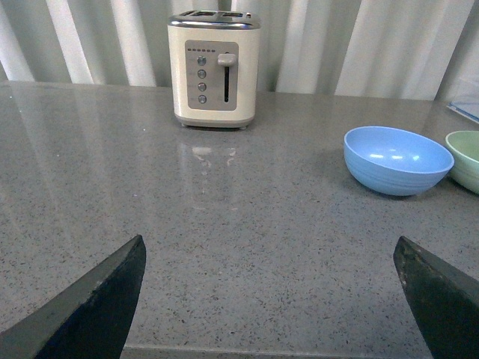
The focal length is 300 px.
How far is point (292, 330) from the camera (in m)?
0.227
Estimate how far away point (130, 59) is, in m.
0.748
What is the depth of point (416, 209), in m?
0.366
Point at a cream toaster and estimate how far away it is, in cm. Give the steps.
Position in the image: (213, 44)
Endpoints: (171, 67), (257, 70)
Span in pixels = √((257 - 171)² + (70 - 67)²) = 86 px
True span ≈ 14.2 cm
Depth = focal length · true span / span in pixels = 300 · 14.2 / 86 = 49.5 cm
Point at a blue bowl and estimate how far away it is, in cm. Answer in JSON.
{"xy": [394, 161], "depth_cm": 43.3}
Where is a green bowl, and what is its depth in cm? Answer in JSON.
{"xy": [461, 142], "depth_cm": 44.6}
